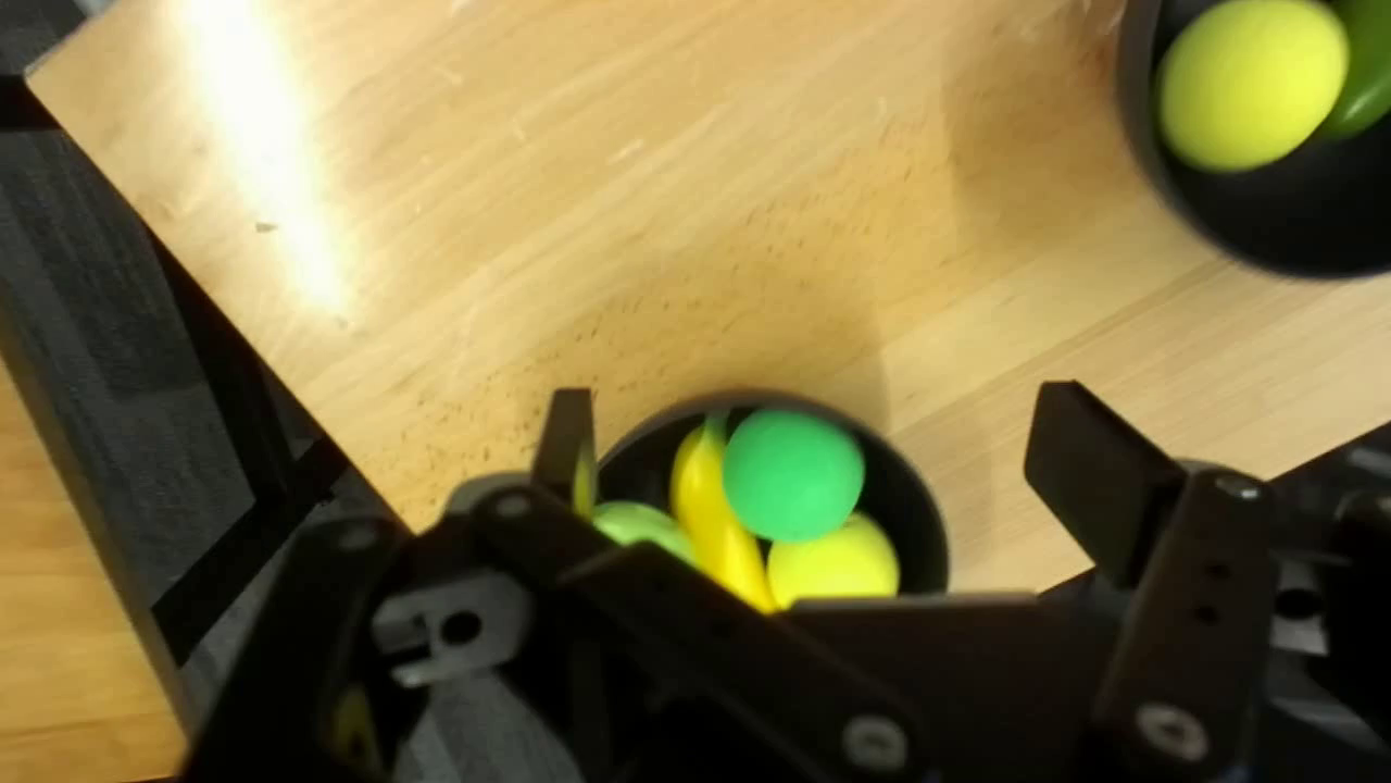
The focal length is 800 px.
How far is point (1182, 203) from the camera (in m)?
0.28
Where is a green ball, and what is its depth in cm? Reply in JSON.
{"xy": [794, 460], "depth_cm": 31.3}
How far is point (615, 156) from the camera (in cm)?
34.0
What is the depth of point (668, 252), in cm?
35.2
